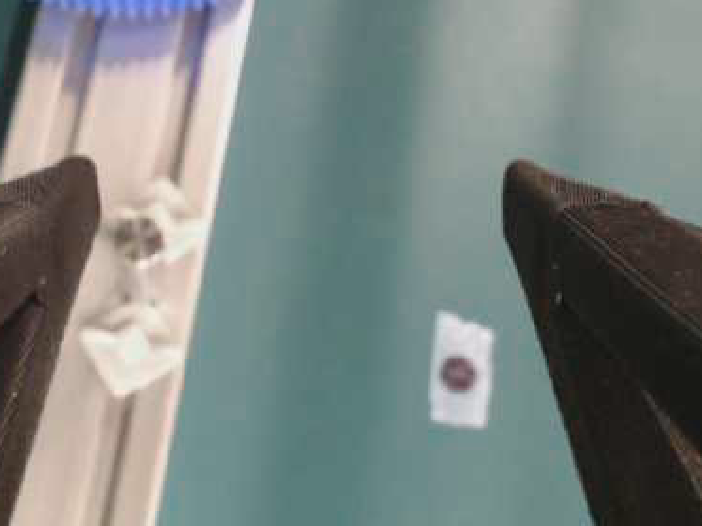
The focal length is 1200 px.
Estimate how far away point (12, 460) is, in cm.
13.3
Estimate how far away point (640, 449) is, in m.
0.13
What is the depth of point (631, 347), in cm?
11.8
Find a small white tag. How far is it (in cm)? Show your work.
Pixel: (462, 364)
Endpoints: (459, 426), (463, 320)
Size in pixels = √((463 − 459)² + (426 − 320)²) = 106 px
Real size ≈ 3.0 cm
Distance = focal length × real size ÷ size in pixels = 1200 × 3.0 ÷ 106 = 34.0 cm
